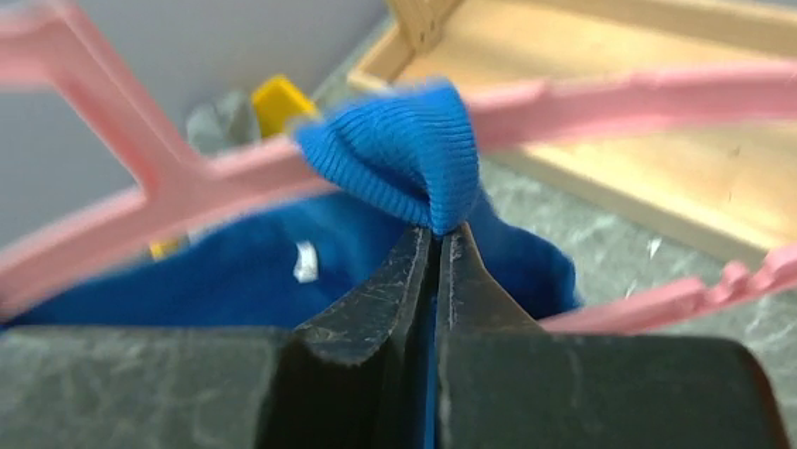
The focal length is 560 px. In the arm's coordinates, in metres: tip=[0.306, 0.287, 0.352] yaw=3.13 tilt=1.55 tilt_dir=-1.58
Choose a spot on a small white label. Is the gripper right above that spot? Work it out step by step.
Small white label: at (305, 264)
Where the gripper would land: (439, 232)
Offset right in the picture ≈ -0.088 m
Offset up in the picture ≈ 0.036 m (measured parallel to the ground, though from here the point appears below the landing spot)
Picture right, in the arm's axes = (cos(yaw), sin(yaw)) = (cos(3.13), sin(3.13)) = (-1.000, 0.012)
Picture up, in the arm's axes = (-sin(yaw), cos(yaw)) = (-0.012, -1.000)
Move = offset right · picture right + offset up · picture up = -0.088 · (-1.000, 0.012) + 0.036 · (-0.012, -1.000) = (0.088, -0.037) m
Goal = tip + move = (0.306, 0.287) + (0.088, -0.037) = (0.394, 0.250) m
Length of the move = √(0.088² + (-0.037)²) = 0.095 m
Lined up (within 0.02 m)? 0.095 ≥ 0.02, so no
